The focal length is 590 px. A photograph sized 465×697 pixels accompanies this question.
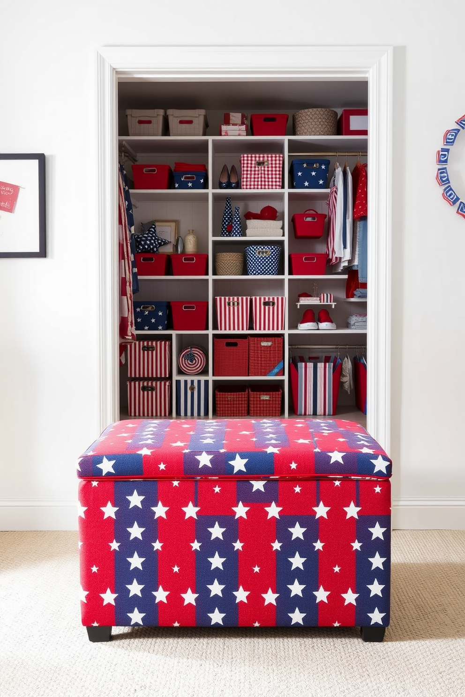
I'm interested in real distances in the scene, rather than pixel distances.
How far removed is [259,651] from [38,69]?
2.48m

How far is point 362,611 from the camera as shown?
1696mm

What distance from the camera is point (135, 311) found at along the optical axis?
413 cm

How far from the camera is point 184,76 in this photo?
8.69ft

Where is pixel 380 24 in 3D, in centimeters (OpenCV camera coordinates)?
(66, -143, 259)

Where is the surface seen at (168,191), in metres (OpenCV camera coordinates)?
(-0.44, -1.07, 4.01)

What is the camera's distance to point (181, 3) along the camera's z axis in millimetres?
2576

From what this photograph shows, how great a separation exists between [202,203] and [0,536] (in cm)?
272

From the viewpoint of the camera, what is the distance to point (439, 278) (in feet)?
8.74

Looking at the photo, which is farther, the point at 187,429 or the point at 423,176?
the point at 423,176

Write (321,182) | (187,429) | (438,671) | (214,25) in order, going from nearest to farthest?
(438,671)
(187,429)
(214,25)
(321,182)

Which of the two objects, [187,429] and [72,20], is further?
[72,20]

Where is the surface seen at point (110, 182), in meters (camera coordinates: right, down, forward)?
(-0.54, -0.74, 2.62)

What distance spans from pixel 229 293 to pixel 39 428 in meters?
2.10

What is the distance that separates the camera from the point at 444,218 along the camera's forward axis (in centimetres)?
264

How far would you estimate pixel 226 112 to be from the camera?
13.9 feet

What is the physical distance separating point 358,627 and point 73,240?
194 cm

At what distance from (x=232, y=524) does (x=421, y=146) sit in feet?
6.23

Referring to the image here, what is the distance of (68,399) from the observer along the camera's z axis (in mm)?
2699

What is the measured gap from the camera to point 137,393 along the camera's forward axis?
4152 millimetres

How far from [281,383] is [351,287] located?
887mm

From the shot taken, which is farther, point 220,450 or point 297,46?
point 297,46

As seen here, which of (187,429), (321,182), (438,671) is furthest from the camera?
(321,182)
